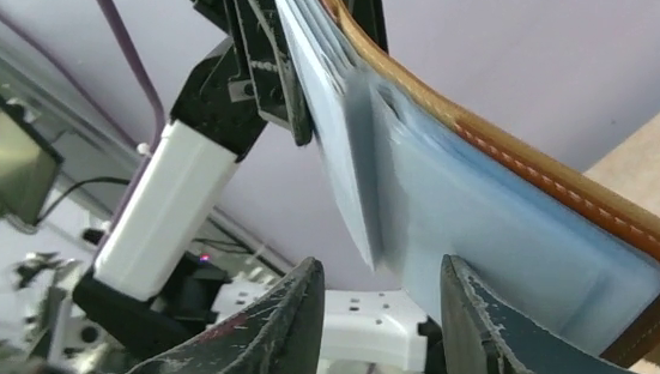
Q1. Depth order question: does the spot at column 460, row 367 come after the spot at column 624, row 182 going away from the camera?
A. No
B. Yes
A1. A.

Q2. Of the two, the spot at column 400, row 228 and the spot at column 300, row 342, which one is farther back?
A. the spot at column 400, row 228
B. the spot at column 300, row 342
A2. A.

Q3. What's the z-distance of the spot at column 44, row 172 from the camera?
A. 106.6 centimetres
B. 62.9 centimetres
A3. B.

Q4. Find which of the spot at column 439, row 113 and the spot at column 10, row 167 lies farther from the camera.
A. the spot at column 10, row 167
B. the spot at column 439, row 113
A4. A.

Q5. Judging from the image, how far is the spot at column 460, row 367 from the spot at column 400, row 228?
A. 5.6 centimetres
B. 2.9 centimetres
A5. A.

